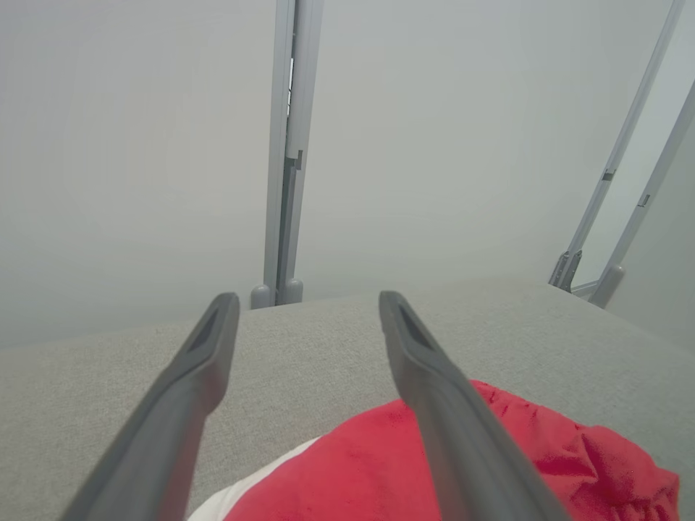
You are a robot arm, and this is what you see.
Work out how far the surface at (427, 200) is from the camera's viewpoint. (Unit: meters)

0.830 m

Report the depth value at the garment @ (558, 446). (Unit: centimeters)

19.2 cm

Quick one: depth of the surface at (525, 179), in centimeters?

95.9 cm

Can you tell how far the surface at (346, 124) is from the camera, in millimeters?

661 mm

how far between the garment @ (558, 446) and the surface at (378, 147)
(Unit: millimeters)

615 mm

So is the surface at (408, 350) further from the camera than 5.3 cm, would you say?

Yes

